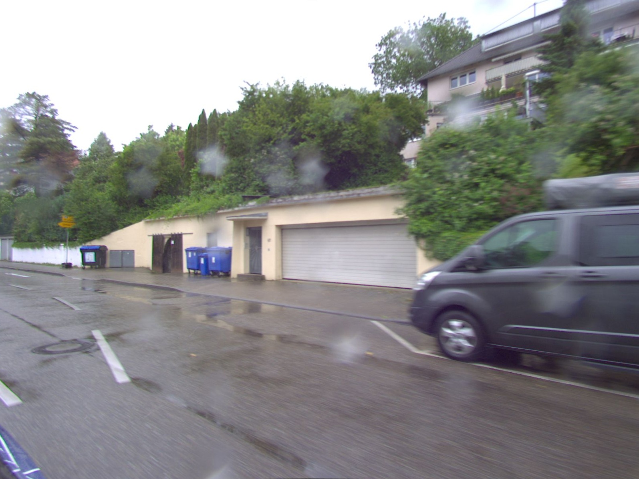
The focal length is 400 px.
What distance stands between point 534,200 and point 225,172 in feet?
60.9

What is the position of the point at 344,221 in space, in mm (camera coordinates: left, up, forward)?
(-832, 605, 13614)

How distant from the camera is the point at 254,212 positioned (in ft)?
54.1

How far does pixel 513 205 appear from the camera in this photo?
30.3ft

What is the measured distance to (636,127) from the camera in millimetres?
8115

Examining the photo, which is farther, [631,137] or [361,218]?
[361,218]

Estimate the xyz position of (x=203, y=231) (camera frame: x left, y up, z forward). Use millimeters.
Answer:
(5893, 381, 20252)

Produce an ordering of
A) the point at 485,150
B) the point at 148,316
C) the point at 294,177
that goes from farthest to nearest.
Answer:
the point at 148,316 > the point at 294,177 > the point at 485,150

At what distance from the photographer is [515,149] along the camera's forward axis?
33.9 ft

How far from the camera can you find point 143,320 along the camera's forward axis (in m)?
25.7

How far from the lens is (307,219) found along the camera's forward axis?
48.4 ft

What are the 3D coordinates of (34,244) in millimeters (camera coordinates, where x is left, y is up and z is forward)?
(23289, -363, 32232)

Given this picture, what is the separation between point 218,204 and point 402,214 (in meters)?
11.1

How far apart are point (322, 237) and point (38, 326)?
29.7ft

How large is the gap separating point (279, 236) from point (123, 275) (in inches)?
542

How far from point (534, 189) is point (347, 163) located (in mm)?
13503

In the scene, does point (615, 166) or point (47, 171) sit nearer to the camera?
point (615, 166)

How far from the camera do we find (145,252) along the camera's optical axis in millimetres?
25909

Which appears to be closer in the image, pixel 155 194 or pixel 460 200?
pixel 460 200

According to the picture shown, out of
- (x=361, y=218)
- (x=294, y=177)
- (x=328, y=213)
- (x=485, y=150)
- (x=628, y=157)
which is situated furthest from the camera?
(x=294, y=177)

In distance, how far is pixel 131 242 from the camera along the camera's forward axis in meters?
25.9

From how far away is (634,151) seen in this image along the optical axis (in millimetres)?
7869

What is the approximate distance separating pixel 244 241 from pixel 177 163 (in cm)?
1586
